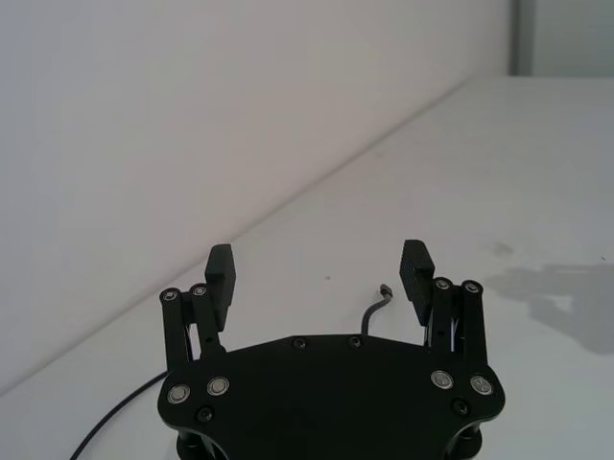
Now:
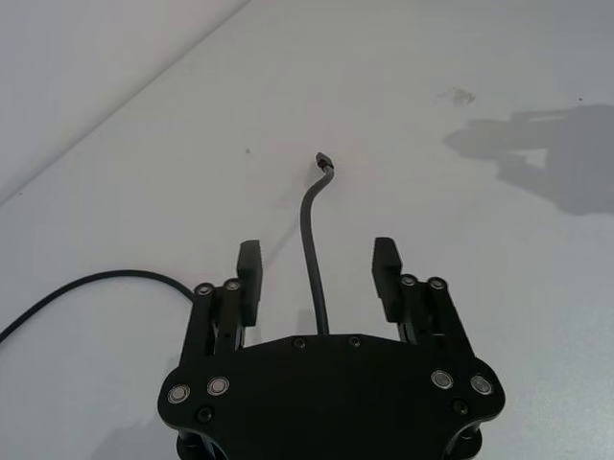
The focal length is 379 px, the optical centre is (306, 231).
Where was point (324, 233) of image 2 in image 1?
hidden
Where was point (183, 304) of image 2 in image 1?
hidden
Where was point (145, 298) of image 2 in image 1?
hidden
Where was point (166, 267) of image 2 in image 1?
hidden
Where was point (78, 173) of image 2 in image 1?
hidden
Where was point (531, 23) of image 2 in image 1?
[564, 194]
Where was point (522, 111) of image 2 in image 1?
[553, 264]
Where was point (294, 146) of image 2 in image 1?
[361, 276]
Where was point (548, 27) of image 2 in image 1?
[579, 198]
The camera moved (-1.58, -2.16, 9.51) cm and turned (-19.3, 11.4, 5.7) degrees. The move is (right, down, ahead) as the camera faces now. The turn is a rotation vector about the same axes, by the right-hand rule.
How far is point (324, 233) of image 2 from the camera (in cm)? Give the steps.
Match in image 1: hidden, so can't triangulate
Estimated depth: about 30.1 cm
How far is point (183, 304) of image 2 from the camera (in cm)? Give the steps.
Match in image 1: hidden, so can't triangulate
Estimated depth: about 29.2 cm
